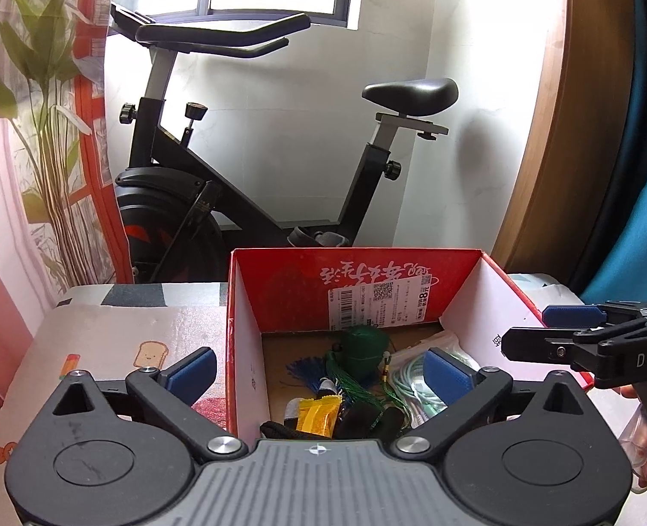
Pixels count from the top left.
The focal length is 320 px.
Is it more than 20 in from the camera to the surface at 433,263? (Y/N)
N.
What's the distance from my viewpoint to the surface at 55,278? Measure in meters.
It's 0.370 m away.
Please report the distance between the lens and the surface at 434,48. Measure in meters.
It's about 0.833 m away.
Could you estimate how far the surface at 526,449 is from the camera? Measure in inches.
Approximately 1.9 in.
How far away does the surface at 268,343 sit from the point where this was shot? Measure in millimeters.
It's about 358 mm away.
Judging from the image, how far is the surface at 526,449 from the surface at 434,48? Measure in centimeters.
I get 112.8 cm.
